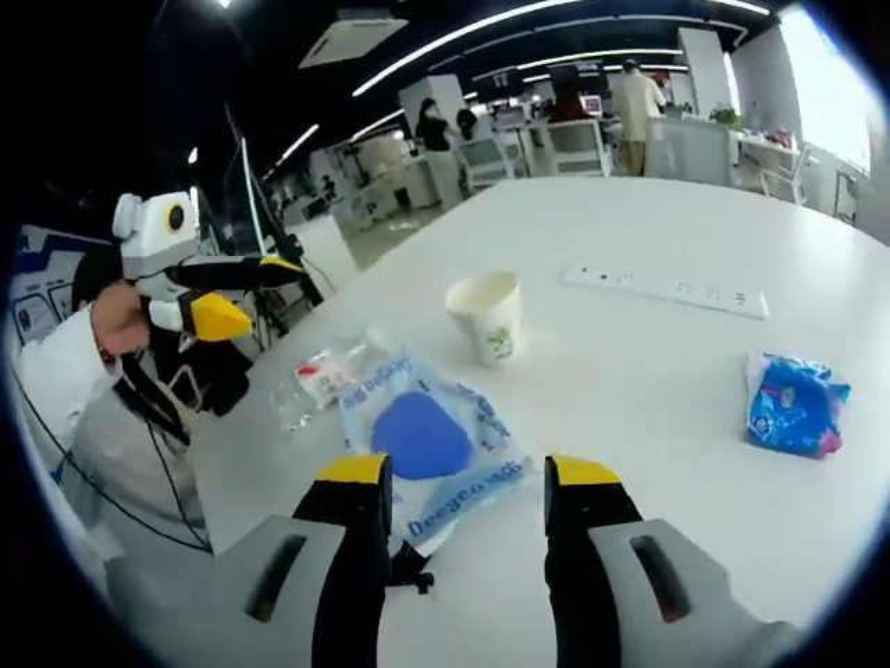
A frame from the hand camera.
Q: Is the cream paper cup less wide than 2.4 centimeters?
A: no
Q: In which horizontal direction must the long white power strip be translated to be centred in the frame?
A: left
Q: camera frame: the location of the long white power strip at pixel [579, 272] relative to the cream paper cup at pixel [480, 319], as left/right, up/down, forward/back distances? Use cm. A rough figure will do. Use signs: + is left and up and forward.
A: -15, 7, 13
